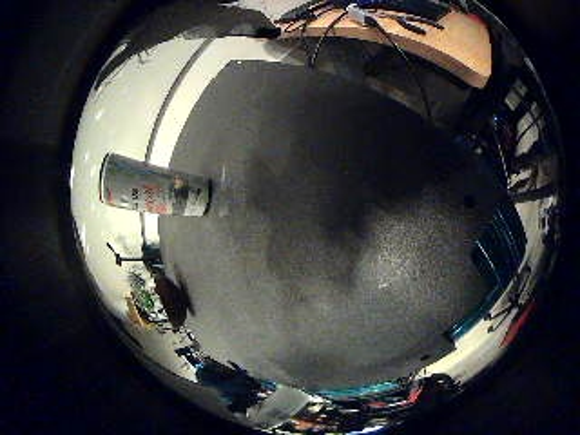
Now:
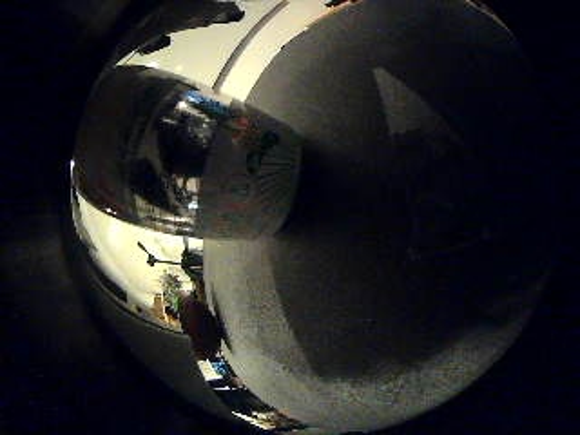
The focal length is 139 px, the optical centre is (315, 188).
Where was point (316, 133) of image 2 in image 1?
[210, 185]
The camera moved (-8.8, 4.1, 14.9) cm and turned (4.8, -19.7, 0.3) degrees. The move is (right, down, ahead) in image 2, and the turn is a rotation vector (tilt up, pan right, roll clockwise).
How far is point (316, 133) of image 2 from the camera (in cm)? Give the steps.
Match in image 1: (210, 185)
Lens distortion: too large to triangulate
Depth: about 6.7 cm
